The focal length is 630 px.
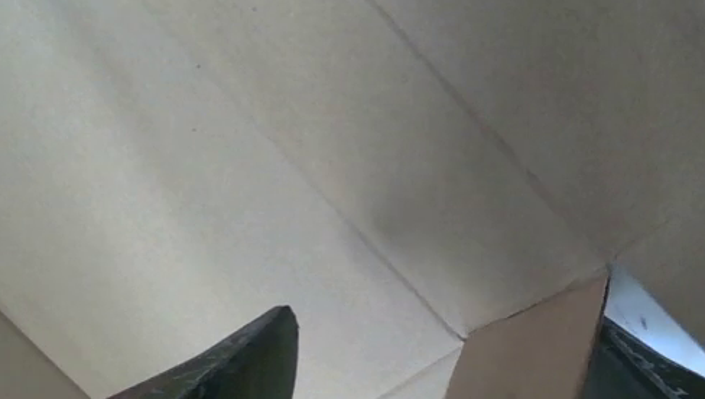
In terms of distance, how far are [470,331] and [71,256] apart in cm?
15.7

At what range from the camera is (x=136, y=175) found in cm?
20.8

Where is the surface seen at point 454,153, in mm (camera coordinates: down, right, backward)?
(-11, 24, -146)

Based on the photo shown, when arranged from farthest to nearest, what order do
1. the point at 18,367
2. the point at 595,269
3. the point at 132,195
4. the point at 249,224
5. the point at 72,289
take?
1. the point at 18,367
2. the point at 72,289
3. the point at 132,195
4. the point at 249,224
5. the point at 595,269

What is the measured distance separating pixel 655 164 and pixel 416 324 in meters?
0.081

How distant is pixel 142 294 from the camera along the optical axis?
235mm

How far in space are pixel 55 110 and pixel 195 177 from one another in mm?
55

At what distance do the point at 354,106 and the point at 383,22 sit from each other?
2.2 centimetres

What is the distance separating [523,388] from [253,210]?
96mm

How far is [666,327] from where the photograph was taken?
0.442ft

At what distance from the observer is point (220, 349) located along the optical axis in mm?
112

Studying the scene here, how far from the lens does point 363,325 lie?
18.6 centimetres

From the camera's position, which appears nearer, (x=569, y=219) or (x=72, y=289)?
(x=569, y=219)

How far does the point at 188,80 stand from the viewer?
179 millimetres

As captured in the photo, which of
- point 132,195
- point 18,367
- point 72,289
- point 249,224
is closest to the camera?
point 249,224

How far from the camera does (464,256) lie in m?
0.156

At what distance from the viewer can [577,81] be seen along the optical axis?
0.405 feet

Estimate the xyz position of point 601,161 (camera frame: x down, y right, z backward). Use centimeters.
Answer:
(-0.8, 5.3, -12.7)

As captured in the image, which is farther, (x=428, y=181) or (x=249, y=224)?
(x=249, y=224)

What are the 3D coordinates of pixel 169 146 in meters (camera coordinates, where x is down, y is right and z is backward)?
(-0.015, -0.052, -0.195)

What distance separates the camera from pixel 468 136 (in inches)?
5.58

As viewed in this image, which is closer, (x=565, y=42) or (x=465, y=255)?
(x=565, y=42)
